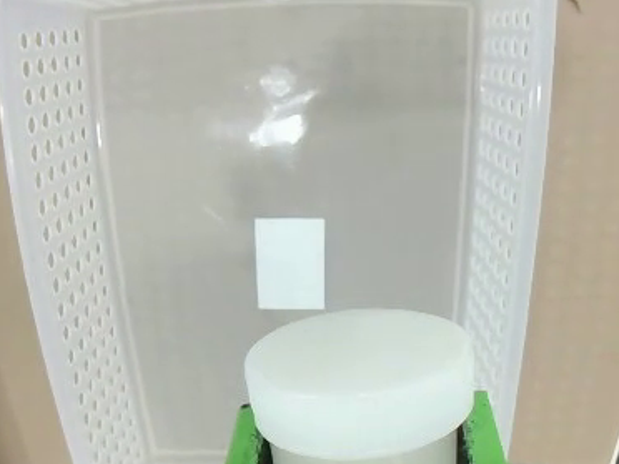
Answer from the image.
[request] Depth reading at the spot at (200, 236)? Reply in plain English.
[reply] 31.1 cm.
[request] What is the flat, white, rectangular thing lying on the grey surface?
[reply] It looks like a small piece of white paper or a label.
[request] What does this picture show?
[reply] A gripper with green fingers holds a white-capped object above a pale plastic bin with perforated sides.
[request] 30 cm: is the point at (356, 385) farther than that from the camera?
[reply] No.
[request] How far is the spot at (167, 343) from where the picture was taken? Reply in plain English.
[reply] Estimated at 33.1 cm.
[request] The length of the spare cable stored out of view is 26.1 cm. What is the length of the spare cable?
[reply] 26.1 cm
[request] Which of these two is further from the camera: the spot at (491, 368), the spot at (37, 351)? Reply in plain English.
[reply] Farther: the spot at (37, 351)
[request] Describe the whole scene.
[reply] The camera looks down into a white plastic bin with rows of holes along its sides and a greyish bottom, where a white rectangle lies and a bright light reflects. In the foreground, green gripper fingers hold an object with a rounded white top. A tan surface is visible outside the bin.
